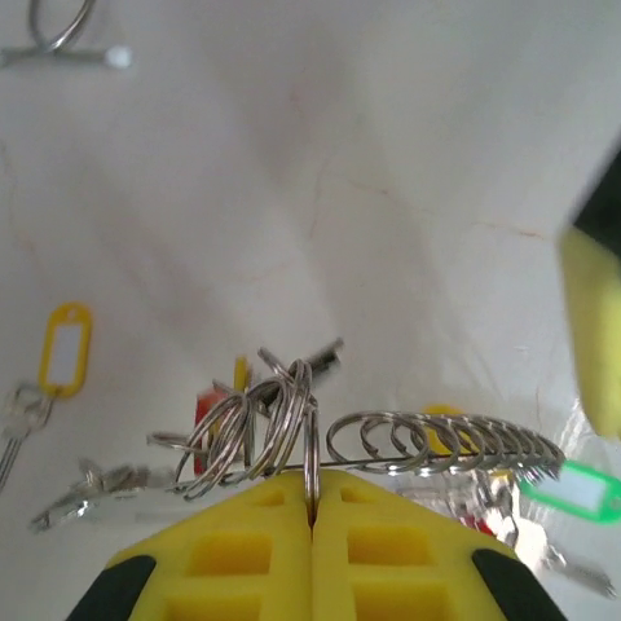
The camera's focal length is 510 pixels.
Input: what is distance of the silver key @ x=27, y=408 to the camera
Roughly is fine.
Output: 25 centimetres
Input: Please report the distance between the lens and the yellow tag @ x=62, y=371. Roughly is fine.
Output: 25 centimetres
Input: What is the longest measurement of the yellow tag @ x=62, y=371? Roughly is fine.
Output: 5 centimetres
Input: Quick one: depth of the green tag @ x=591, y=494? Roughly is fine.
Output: 22 centimetres
